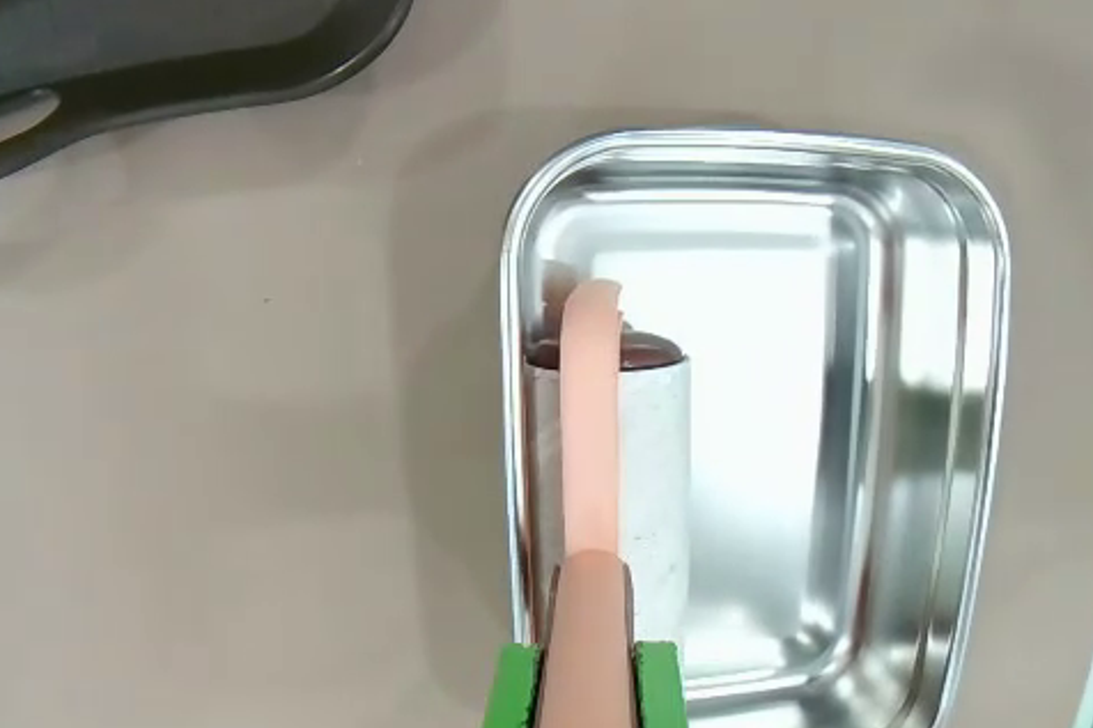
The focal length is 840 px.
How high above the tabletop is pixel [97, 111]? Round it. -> around 0.02 metres
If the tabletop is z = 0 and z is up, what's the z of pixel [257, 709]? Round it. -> around 0.00 metres
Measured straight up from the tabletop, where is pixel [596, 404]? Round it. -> around 0.07 metres
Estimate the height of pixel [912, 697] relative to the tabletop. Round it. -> around 0.04 metres
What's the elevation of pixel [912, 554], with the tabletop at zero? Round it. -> around 0.03 metres
